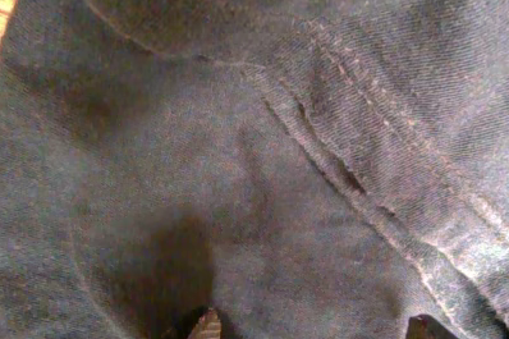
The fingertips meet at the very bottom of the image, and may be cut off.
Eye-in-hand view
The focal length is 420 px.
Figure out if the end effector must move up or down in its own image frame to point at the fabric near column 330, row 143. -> Up
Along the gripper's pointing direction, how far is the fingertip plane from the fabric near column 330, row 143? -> 2.8 centimetres
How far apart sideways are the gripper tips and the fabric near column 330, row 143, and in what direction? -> 0.5 centimetres to the right
